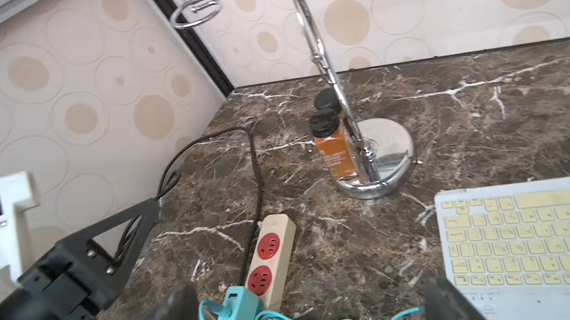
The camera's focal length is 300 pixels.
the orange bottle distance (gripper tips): 31.8 centimetres
